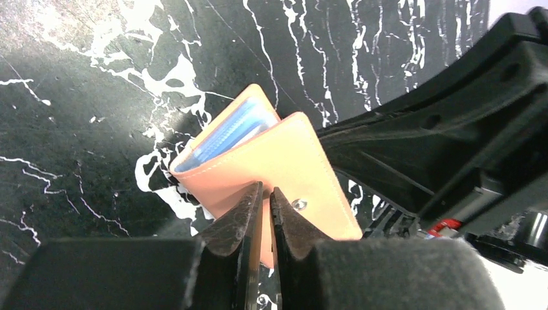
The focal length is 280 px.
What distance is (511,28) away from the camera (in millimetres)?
111

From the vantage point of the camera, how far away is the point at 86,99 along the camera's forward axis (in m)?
0.12

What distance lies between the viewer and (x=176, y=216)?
16.4 cm

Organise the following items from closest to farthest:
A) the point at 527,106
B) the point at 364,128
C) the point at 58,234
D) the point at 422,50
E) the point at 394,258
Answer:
the point at 394,258 < the point at 527,106 < the point at 58,234 < the point at 364,128 < the point at 422,50

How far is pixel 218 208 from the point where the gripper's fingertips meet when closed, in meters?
0.03

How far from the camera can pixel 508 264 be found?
30.5 cm

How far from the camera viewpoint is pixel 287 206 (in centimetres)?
11.2

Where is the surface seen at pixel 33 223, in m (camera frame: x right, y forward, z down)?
(-0.104, 0.121, 0.029)

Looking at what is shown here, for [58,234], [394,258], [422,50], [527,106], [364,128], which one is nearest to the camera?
[394,258]

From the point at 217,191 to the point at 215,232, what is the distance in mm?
65

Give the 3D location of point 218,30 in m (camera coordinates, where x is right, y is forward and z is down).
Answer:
(-0.028, 0.156, -0.072)

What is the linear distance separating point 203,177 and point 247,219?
5.4 cm

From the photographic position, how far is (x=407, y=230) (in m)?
0.39

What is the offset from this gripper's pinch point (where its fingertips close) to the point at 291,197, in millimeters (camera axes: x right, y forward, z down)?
(15, 9, 5)

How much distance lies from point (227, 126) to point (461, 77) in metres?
0.12

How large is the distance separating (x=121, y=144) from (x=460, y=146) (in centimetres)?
16.3

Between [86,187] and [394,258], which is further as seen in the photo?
[86,187]

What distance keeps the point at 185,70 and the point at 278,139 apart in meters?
0.06

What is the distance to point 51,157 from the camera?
0.12 meters

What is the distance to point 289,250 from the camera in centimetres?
6.7

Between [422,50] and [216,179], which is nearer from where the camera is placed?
[216,179]

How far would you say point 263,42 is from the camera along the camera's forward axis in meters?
0.18

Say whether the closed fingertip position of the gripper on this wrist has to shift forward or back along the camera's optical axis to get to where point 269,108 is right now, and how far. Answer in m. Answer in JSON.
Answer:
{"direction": "forward", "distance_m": 0.025}

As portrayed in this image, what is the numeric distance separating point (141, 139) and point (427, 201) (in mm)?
158

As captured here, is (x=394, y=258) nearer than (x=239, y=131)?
Yes

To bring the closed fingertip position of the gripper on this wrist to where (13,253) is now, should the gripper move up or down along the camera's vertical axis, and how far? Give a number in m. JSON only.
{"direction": "down", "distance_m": 0.024}

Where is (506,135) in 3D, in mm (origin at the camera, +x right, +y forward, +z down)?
(94, 109, -9)
